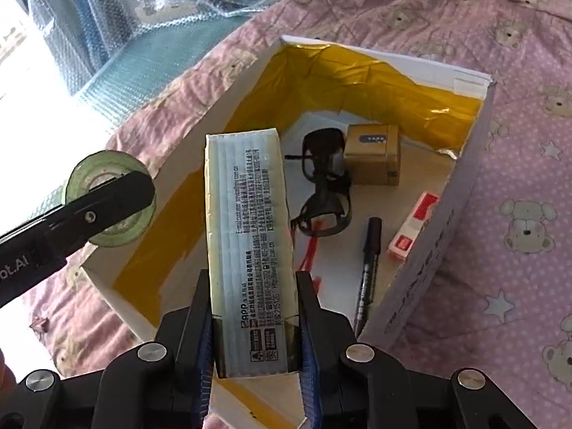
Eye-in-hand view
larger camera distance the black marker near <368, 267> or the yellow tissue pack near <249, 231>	black marker
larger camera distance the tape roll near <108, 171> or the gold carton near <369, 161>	gold carton
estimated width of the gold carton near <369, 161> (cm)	5.3
